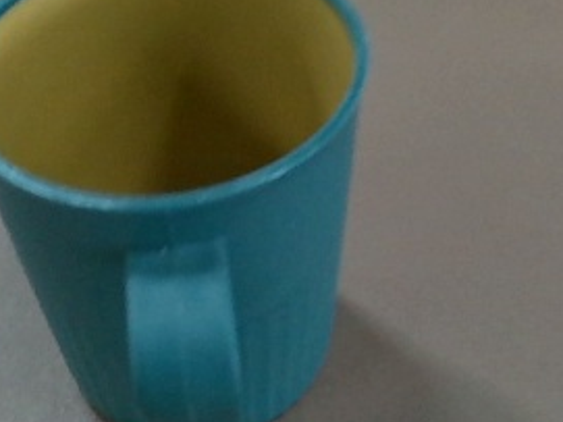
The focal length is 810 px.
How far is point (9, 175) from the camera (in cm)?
13.9
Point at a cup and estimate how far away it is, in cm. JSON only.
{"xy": [156, 94], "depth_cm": 21.3}
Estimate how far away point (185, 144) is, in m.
0.225
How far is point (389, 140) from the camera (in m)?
0.281
